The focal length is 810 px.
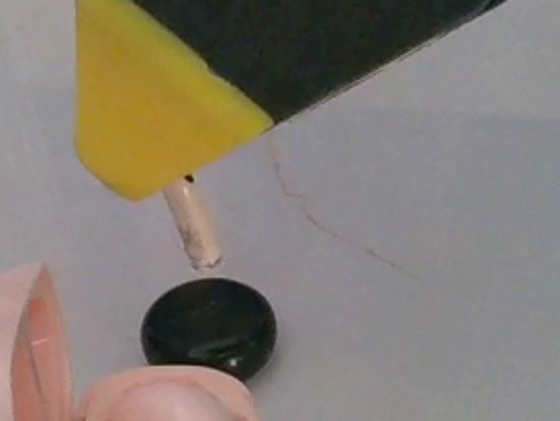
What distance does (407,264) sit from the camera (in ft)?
1.10

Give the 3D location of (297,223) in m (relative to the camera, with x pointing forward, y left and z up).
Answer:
(0.366, -0.007, -0.006)

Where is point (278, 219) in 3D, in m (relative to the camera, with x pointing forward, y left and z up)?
(0.370, 0.001, -0.005)

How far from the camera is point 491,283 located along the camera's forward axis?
1.056 ft

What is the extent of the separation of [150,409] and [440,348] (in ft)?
0.78

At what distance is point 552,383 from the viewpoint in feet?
0.90

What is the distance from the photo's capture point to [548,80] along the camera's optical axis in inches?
18.30

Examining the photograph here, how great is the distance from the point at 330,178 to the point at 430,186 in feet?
0.15

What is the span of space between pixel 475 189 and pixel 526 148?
1.74 inches

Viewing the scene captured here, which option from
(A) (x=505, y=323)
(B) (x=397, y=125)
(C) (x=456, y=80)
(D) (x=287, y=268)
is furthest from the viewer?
(C) (x=456, y=80)

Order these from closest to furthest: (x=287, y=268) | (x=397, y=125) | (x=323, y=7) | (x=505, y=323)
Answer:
(x=323, y=7)
(x=505, y=323)
(x=287, y=268)
(x=397, y=125)

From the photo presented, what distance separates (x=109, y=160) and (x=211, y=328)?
15.6cm

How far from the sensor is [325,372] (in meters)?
0.29

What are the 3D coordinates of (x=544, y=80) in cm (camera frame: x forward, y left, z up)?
(46.5, -14.3, 7.0)

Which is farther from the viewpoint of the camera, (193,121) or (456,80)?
(456,80)

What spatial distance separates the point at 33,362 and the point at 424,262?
0.28 metres

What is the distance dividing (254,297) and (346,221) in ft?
0.28

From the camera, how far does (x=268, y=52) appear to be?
0.11 m

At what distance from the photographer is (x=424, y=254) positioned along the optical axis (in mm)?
340

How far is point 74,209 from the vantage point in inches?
15.43

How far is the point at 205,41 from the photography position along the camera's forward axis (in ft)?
0.37

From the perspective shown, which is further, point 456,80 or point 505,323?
point 456,80

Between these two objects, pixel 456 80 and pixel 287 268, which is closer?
pixel 287 268
